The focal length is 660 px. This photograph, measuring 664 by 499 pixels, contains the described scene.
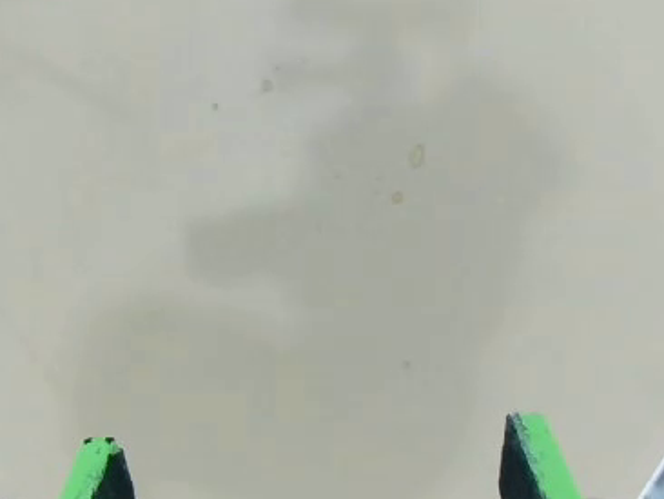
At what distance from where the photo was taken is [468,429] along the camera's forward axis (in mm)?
357

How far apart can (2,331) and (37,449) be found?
0.078m

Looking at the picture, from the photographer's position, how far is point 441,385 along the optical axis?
349mm

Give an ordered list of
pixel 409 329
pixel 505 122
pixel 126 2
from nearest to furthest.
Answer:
pixel 126 2
pixel 505 122
pixel 409 329

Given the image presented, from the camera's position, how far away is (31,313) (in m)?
0.330

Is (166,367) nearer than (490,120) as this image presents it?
No

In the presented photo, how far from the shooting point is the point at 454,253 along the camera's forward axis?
32.8 centimetres

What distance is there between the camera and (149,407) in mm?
348

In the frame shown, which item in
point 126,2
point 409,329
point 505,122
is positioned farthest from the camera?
point 409,329

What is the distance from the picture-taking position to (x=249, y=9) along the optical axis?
0.291m

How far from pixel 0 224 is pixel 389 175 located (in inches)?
7.92

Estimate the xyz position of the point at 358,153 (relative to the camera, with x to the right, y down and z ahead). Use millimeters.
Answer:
(13, -46, 312)

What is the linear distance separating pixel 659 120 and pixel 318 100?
0.578 ft

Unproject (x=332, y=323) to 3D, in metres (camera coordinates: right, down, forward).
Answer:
(0.001, 0.038, 0.336)

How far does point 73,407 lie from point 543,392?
0.267 meters

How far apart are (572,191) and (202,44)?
0.195 metres

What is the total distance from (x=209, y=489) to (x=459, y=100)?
0.257 meters

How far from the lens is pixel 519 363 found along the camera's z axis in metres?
0.346

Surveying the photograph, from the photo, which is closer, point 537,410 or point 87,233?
point 87,233

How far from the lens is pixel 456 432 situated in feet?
1.173

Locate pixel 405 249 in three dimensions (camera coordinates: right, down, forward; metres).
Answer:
(0.037, 0.000, 0.326)

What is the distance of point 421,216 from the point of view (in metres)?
0.321

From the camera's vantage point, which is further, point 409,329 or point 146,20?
point 409,329
